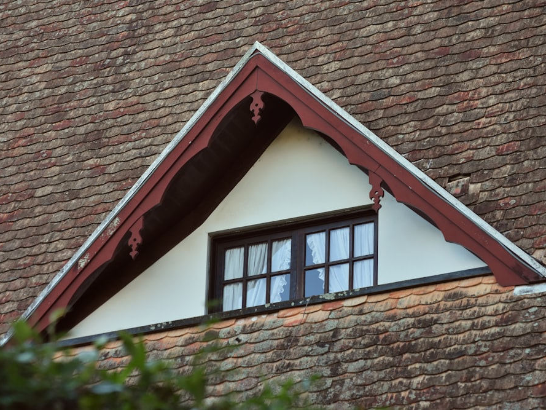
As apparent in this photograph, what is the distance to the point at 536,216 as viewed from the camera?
618 inches

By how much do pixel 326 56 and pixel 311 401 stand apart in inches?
224

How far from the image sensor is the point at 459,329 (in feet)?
48.7

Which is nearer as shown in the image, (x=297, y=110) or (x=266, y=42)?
(x=297, y=110)

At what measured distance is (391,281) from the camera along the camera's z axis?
1600 centimetres

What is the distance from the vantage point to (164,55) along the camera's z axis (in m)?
21.7

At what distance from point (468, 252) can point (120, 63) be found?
7269mm

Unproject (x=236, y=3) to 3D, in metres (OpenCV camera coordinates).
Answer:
(-0.35, -1.94, 21.86)

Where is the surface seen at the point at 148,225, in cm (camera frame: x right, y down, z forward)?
(-96, 16, 1753)

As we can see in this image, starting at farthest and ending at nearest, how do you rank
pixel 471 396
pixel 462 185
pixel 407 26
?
pixel 407 26
pixel 462 185
pixel 471 396

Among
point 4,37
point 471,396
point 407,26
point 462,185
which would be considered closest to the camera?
point 471,396

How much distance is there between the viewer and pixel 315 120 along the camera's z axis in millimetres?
16594

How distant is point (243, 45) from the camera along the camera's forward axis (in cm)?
2095

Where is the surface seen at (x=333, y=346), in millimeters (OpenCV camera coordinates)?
(414, 967, 15454)

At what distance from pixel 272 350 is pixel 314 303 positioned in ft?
1.65

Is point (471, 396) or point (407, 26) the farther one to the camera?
point (407, 26)

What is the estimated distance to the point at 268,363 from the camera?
15.7 metres

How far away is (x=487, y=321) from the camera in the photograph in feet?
48.5

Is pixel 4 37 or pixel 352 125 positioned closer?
pixel 352 125

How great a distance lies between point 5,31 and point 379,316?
32.0 feet

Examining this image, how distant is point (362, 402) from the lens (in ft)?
48.1

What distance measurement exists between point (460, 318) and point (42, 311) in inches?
143

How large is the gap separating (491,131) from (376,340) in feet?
8.51
